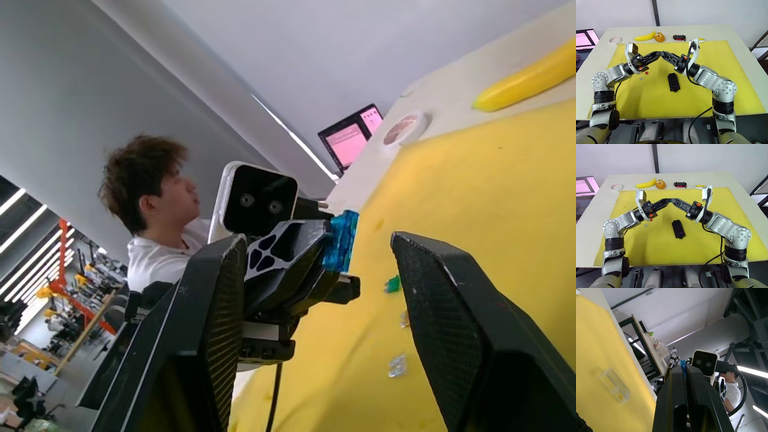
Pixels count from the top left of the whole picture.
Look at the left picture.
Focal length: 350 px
how much further is pixel (235,163) than the blue fuse located at (342,242) from the cam
No need to be exact. Answer: ~10 cm
the depth at pixel (359,352)? No need to be exact. Answer: ~35 cm
Please tell me the depth of pixel (525,87) as seen from the camera. No need to be exact. Answer: ~47 cm
Who's farther from the camera here, pixel (434,112) or pixel (213,291)? Answer: pixel (434,112)
Distance from the blue fuse located at (342,242) to pixel (359,352)? No need to be exact. Answer: ~28 cm
